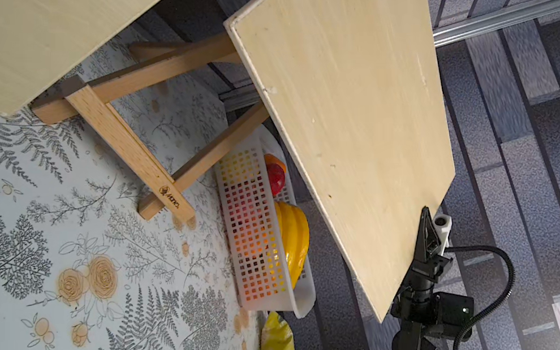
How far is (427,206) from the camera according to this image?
0.60 metres

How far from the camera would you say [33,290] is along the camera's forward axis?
0.33 metres

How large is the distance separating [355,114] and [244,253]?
38.8 centimetres

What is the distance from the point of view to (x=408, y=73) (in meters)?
0.48

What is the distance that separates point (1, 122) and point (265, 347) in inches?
21.91

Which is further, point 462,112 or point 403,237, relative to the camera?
point 462,112

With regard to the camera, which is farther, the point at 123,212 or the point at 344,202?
the point at 123,212

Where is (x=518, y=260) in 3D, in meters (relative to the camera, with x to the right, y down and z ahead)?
(0.547, 0.185, 0.795)

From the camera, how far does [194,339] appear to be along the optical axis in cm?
53.9

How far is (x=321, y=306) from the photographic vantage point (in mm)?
899

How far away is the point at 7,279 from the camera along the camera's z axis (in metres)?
0.31

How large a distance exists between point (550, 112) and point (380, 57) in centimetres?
65.6

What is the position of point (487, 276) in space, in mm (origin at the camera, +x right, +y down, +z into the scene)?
(477, 219, 809)

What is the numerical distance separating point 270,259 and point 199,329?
17.4cm

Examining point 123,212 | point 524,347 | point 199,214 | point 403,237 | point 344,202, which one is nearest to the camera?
point 344,202

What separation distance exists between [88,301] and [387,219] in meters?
0.34

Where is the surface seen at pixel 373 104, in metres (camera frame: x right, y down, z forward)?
(0.112, -0.077, 0.433)

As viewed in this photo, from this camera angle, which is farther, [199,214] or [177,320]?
[199,214]

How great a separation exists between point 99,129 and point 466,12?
2.714 feet

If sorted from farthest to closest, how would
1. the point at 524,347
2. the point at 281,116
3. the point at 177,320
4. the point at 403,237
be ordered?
1. the point at 524,347
2. the point at 403,237
3. the point at 177,320
4. the point at 281,116

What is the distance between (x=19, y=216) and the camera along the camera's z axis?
33.8 cm

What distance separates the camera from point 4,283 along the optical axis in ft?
1.02

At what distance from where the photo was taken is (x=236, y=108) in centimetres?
98.7
